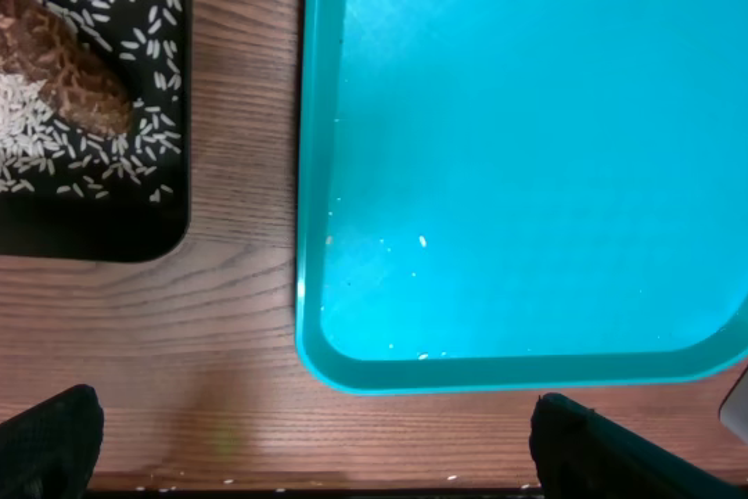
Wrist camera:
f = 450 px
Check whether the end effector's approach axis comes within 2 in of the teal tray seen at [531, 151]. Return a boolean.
False
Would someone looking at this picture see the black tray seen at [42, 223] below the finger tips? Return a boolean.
False
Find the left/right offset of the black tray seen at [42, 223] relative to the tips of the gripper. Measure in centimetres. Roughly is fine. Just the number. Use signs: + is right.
-12
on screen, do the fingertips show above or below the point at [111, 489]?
Above
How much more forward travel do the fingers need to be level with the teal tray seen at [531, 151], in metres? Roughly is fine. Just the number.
0.15
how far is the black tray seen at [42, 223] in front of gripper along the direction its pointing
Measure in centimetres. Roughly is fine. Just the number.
11
